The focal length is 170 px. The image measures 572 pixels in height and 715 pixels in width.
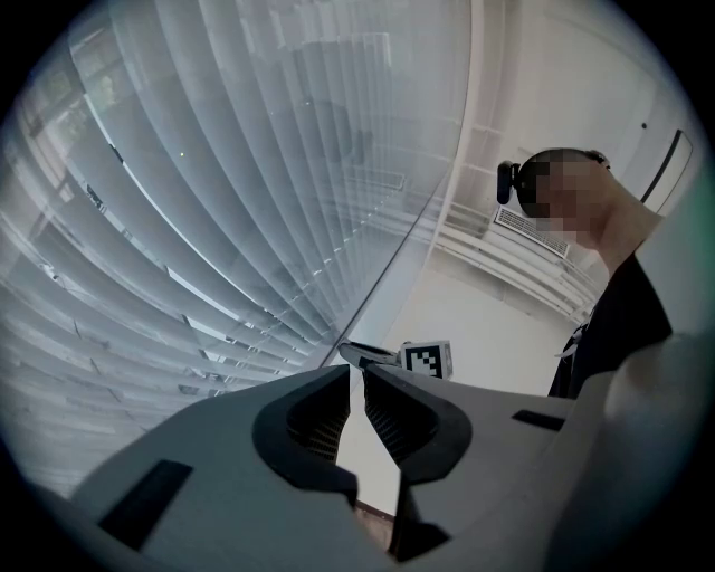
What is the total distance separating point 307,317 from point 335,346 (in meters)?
0.149

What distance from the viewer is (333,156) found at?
0.140m

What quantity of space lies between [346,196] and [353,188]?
0.015 meters

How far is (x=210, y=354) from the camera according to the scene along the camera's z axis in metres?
0.115

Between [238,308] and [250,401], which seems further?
[238,308]

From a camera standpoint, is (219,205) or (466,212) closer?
(219,205)

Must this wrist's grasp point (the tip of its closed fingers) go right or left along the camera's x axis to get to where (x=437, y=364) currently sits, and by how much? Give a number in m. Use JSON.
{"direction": "right", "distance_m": 0.111}

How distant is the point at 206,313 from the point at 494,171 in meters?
1.995

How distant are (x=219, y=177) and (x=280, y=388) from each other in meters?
0.126

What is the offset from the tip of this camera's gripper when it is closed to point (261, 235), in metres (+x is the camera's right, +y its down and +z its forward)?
(-0.085, -0.094, 0.011)

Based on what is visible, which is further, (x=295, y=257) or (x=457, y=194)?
(x=457, y=194)

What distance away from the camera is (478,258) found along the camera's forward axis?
1395 millimetres

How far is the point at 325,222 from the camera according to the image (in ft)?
0.580

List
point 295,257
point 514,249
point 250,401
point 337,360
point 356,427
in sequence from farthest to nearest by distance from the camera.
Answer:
point 514,249 > point 356,427 > point 337,360 > point 295,257 > point 250,401

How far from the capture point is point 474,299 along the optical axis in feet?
4.603

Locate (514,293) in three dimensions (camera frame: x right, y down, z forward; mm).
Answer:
(1618, 78, 1385)

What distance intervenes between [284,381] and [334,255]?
0.550 ft

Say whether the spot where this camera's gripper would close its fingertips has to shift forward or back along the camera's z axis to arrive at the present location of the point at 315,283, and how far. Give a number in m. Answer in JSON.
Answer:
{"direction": "forward", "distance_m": 0.098}

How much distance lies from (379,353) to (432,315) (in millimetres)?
1239

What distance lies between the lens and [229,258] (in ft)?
0.346

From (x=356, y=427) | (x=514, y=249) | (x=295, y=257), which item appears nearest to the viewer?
(x=295, y=257)

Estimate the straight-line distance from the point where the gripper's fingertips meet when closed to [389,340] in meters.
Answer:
1.272

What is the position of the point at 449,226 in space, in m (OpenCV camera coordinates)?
(0.996, -0.654, 1.661)

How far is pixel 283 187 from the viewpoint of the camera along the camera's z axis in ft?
0.382

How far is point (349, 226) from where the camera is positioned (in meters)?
0.217

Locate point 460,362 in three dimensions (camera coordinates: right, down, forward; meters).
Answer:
(0.809, 0.610, 1.151)

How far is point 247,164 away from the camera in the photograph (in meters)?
0.085
